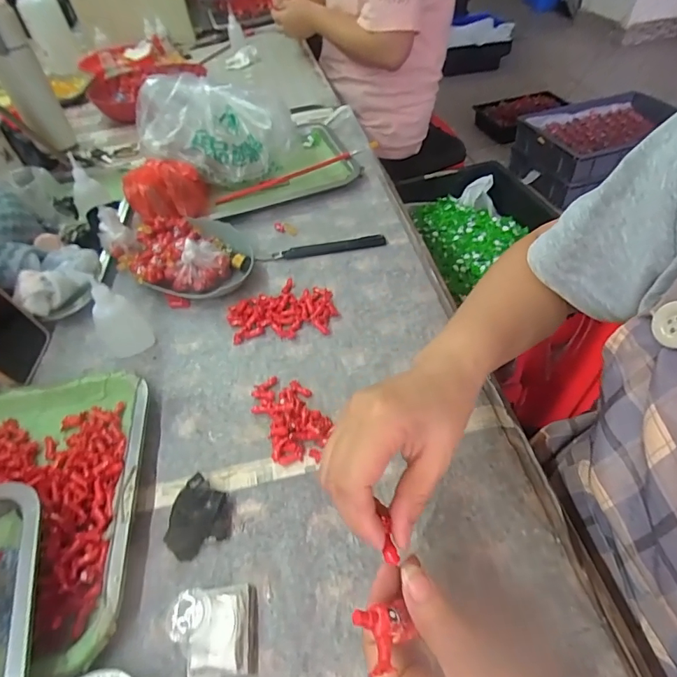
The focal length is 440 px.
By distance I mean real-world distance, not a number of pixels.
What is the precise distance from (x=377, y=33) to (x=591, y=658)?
1.00m

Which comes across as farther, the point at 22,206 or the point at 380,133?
the point at 380,133

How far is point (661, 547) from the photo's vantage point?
9.49 inches

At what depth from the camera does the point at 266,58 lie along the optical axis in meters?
1.04

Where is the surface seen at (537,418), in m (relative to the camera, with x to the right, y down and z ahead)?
(0.425, 0.171, 0.950)

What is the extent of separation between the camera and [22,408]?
415 millimetres

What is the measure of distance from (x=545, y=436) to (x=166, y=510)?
355 mm

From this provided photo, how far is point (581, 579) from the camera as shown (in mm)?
291

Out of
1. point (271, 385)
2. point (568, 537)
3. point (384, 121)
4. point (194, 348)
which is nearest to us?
point (568, 537)

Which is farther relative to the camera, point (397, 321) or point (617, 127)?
point (617, 127)

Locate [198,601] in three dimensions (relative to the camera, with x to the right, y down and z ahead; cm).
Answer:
(-8.3, 15.5, 26.3)

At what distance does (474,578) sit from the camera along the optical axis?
296mm

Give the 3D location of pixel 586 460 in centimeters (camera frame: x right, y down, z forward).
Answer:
(21.3, 10.5, 38.2)

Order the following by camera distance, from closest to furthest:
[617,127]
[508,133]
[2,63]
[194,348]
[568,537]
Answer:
[568,537], [194,348], [2,63], [617,127], [508,133]

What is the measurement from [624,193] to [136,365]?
43.5 centimetres

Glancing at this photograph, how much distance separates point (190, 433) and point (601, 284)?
0.35 meters

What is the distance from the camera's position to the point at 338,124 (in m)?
0.71

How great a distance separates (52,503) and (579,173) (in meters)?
1.80

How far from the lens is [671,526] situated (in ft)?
0.75

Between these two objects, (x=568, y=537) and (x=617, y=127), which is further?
(x=617, y=127)

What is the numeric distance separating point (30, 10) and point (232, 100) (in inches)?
33.31

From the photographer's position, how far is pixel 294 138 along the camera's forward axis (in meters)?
0.68

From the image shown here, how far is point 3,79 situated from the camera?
2.353 feet
